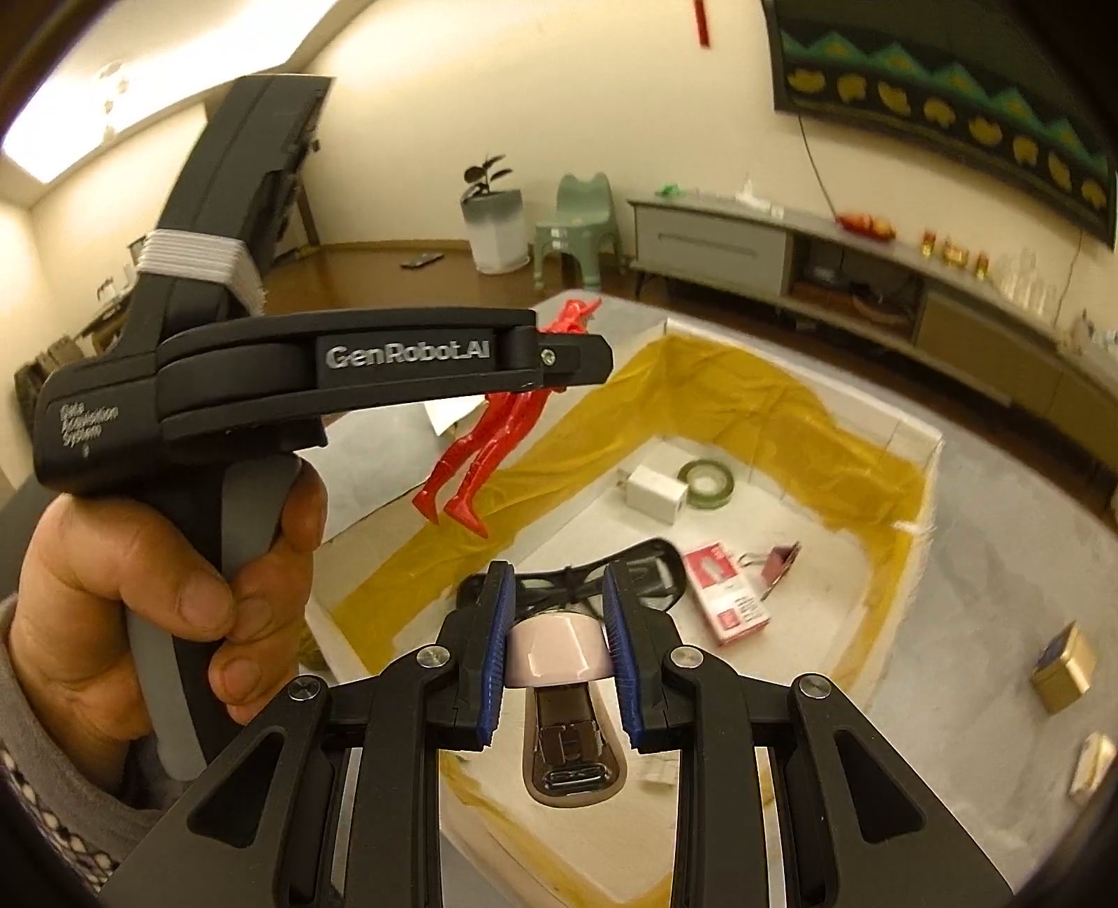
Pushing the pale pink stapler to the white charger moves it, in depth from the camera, farther
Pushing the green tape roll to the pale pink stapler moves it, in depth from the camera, closer
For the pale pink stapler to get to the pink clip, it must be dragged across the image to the right.
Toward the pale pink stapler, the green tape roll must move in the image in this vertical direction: down.
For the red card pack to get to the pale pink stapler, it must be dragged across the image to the left.
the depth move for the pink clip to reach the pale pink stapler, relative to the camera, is closer
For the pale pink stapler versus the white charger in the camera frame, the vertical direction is down.
